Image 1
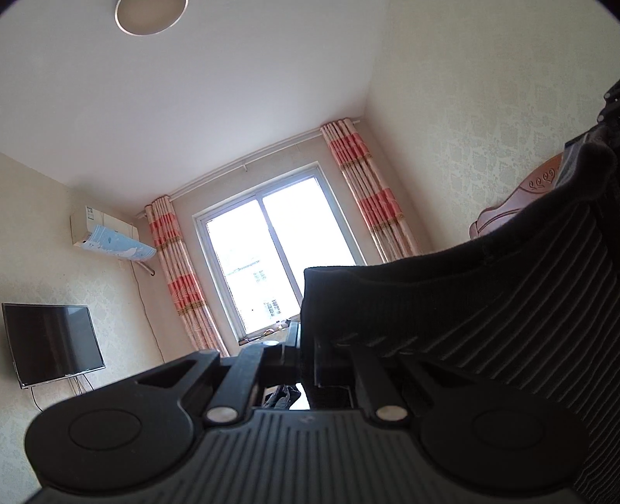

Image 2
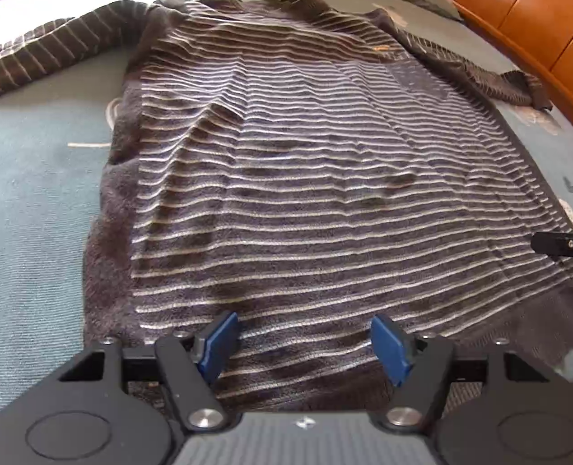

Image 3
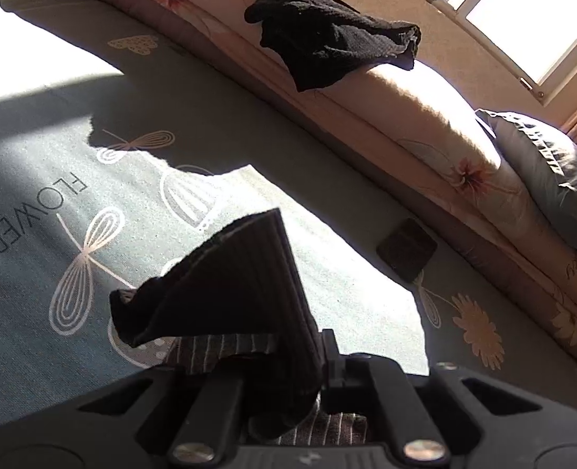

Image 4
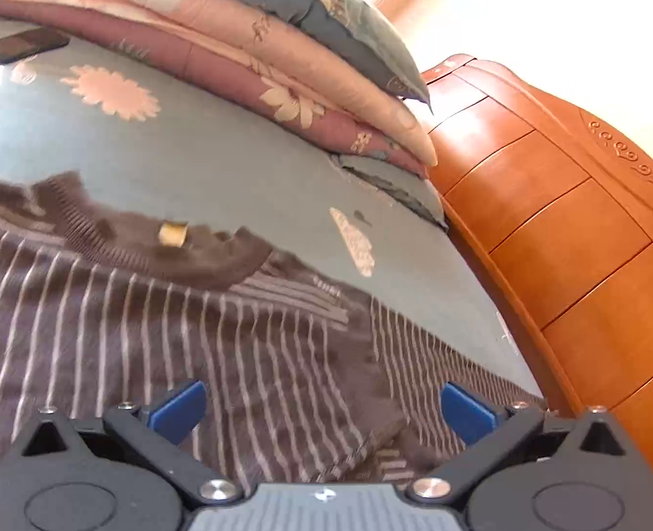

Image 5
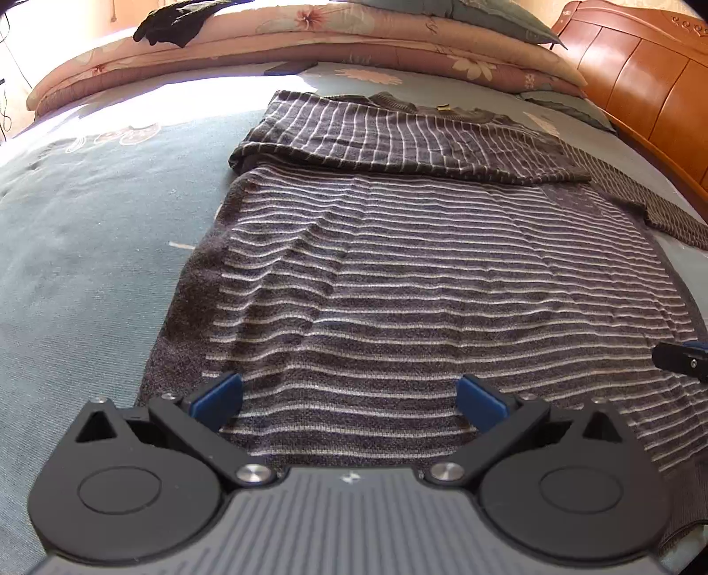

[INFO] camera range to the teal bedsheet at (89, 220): 0.22 meters
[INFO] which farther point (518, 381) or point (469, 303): Point (469, 303)
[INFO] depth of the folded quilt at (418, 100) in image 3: 0.65 meters
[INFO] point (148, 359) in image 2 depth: 0.09 meters
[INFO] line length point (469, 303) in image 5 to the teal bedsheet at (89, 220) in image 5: 0.32 meters
